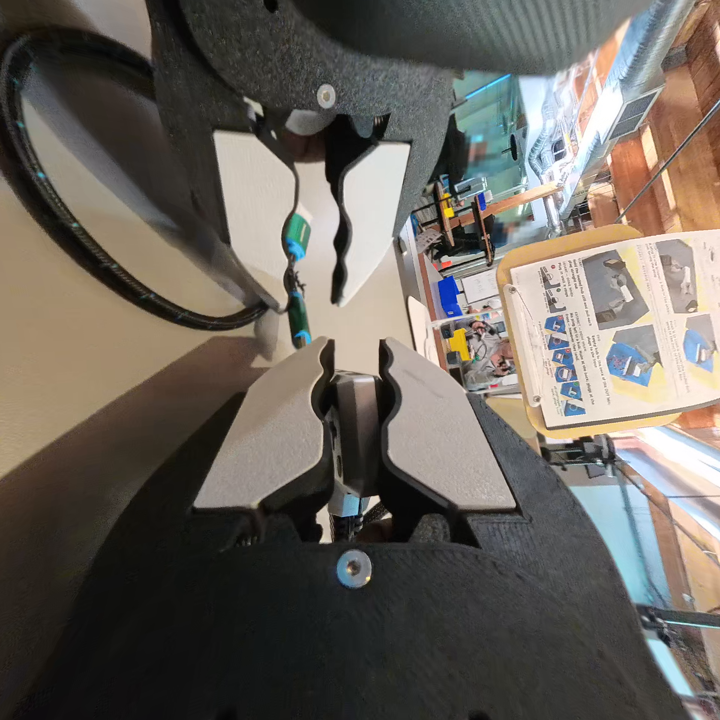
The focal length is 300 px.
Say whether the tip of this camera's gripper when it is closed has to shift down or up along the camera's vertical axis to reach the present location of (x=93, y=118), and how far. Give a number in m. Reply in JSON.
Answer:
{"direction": "up", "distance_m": 0.082}

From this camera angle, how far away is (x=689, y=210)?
10.993ft

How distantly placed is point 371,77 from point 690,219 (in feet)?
16.79

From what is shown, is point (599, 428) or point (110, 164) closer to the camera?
point (110, 164)

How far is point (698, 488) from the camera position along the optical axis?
354.9cm

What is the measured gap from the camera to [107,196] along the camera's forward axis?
113 mm

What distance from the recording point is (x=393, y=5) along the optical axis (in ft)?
0.14

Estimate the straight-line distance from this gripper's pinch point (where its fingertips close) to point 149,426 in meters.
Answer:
0.09

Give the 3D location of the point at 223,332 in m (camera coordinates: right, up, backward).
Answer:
(-0.067, 0.013, -0.149)

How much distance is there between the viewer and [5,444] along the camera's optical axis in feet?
0.26

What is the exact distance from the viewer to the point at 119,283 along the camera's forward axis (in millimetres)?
108

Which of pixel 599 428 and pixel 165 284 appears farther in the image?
pixel 599 428

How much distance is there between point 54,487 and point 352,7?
12.9 cm

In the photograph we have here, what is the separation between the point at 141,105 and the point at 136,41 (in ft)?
0.11

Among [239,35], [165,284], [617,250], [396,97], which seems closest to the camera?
[239,35]

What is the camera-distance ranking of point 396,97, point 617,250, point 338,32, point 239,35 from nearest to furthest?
point 338,32, point 239,35, point 396,97, point 617,250

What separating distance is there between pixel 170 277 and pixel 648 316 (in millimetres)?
661

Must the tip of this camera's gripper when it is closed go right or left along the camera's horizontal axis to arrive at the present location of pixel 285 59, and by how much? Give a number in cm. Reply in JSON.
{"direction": "left", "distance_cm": 2.0}

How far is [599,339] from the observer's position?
1.645ft

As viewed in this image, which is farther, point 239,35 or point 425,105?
point 425,105

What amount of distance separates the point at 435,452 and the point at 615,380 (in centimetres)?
58.0

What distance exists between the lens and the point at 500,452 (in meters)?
0.07

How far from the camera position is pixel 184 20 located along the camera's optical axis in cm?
7.8

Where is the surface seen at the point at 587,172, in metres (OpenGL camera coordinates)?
(3.443, 2.841, -4.581)

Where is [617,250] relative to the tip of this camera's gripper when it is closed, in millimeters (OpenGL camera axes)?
(426, 172, -354)

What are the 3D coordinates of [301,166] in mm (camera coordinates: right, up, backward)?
(-50, 166, -259)

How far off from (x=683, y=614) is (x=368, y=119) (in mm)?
883
